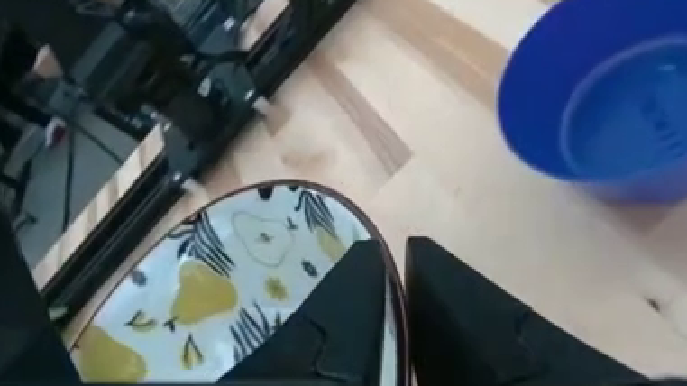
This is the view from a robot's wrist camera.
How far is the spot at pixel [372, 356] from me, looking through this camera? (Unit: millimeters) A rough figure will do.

66 millimetres

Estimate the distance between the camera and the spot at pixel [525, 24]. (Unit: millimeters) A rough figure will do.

381 millimetres

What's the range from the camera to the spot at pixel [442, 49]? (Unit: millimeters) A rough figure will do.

428 millimetres

